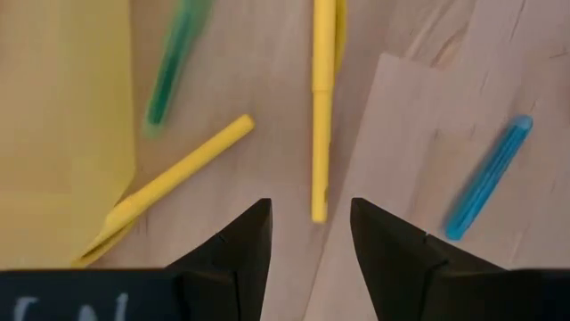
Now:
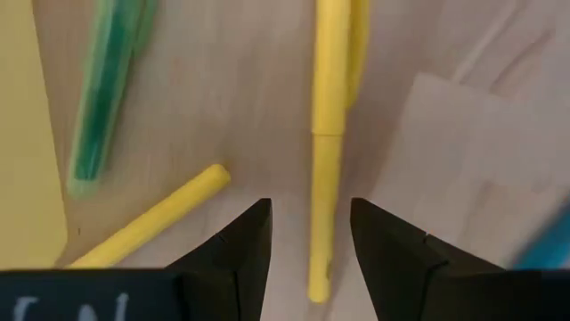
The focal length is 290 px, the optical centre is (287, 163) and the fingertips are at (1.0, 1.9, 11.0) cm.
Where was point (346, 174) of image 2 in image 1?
[336, 122]
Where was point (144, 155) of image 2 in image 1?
[196, 106]
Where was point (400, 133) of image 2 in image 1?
[371, 98]
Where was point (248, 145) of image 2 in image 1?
[267, 100]
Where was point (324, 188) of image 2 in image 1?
[321, 130]
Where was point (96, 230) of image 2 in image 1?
[156, 166]
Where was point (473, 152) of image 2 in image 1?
[425, 110]
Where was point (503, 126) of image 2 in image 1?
[444, 90]
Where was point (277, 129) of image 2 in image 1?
[288, 89]
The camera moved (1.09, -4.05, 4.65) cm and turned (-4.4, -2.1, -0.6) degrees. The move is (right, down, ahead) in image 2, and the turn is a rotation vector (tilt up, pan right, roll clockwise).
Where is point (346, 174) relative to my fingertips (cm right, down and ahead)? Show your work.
Match in image 1: (336, 122)
Lens distortion: small
Corrected for the turn = (336, 122) rotated by (4.4, 2.1, 0.6) degrees = (348, 99)
Shift in y = 99 - 174 = -75 px
Pixels from centre = 99 - 163 = -64 px
Depth = (focal length * move down - pixels from centre * move ahead) / shift = (290 * (-4.05) - (-64) * 4.65) / (-75) = (-1174.5 - (-297.6)) / (-75) = -876.9 / (-75) = 11.7 cm
Right of the camera = (x - centre x) * depth / focal length = (346 - 287) * 11.7 / 290 = 2.4 cm
Down from the camera = (y - centre y) * depth / focal length = (174 - 163) * 11.7 / 290 = 0.4 cm
Offset = (right, down, depth) - fingertips = (2.4, 0.4, 11.7) - (1.0, 1.9, 11.0) = (1.4, -1.5, 0.7) cm
Is that point where the fingertips would close? maybe
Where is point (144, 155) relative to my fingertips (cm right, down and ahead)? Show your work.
Match in image 1: (196, 106)
Lens distortion: small
Corrected for the turn = (196, 106) rotated by (4.4, 2.1, 0.6) degrees = (207, 82)
Shift in y = 82 - 155 = -73 px
Pixels from centre = 82 - 163 = -81 px
Depth = (focal length * move down - pixels from centre * move ahead) / shift = (290 * (-4.05) - (-81) * 4.65) / (-73) = (-1174.5 - (-376.65)) / (-73) = -797.85 / (-73) = 10.9 cm
Right of the camera = (x - centre x) * depth / focal length = (144 - 287) * 10.9 / 290 = -5.4 cm
Down from the camera = (y - centre y) * depth / focal length = (155 - 163) * 10.9 / 290 = -0.3 cm
Offset = (right, down, depth) - fingertips = (-5.4, -0.3, 10.9) - (1.0, 1.9, 11.0) = (-6.4, -2.2, -0.1) cm
Is that point where the fingertips would close? no
